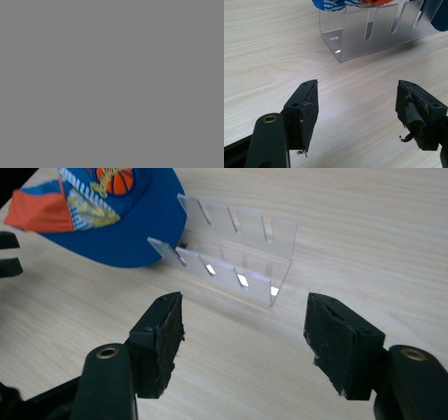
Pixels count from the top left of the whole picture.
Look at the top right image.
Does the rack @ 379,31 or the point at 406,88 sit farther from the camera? The rack @ 379,31 is further away.
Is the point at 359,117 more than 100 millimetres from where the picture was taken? Yes.
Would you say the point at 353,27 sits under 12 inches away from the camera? Yes.
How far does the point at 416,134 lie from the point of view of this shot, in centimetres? Roughly 7.5 centimetres from the viewpoint.
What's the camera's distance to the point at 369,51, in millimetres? The camera is 200 millimetres from the point at 369,51.
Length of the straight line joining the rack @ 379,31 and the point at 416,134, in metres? 0.134 metres or so.
